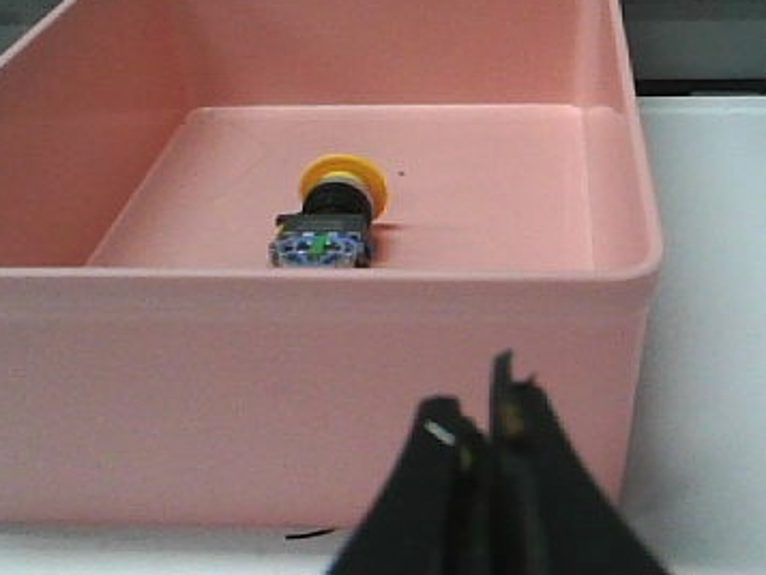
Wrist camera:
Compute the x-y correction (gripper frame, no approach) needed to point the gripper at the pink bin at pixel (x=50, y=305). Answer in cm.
Aligning the claw with the pink bin at pixel (x=50, y=305) in the gripper frame takes 11 centimetres to the left and 6 centimetres down.
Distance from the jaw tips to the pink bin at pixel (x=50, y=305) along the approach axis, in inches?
The pink bin at pixel (x=50, y=305) lies ahead of the gripper tips, along the gripper axis, by 6 inches.
